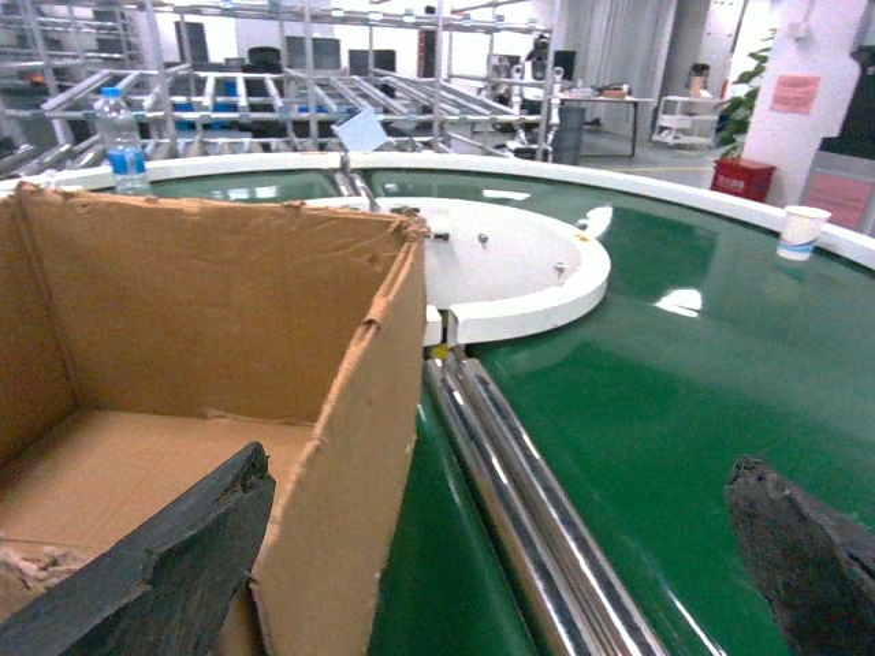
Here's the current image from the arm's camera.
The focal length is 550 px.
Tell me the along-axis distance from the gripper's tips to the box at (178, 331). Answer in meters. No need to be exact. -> 0.31
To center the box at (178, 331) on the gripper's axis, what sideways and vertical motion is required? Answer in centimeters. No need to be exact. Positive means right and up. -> -23, -15
